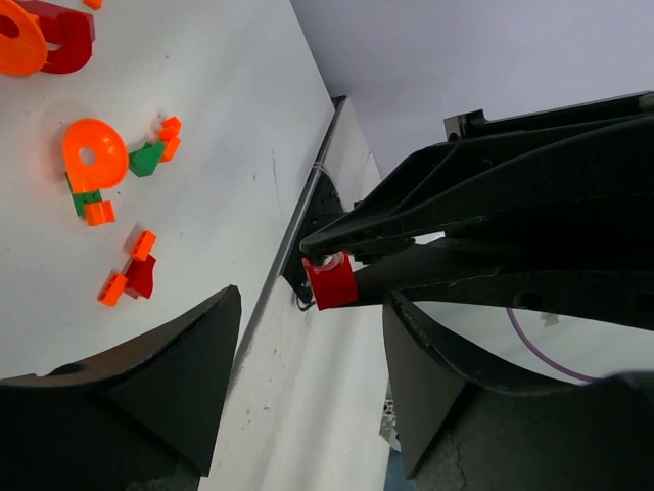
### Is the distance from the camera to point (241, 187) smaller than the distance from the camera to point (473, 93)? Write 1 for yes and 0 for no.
1

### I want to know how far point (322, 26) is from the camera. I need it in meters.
0.63m

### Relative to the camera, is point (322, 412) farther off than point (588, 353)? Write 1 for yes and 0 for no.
0

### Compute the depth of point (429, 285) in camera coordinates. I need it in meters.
0.15m

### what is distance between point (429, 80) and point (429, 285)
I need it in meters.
0.60m

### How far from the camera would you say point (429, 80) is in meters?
0.66m

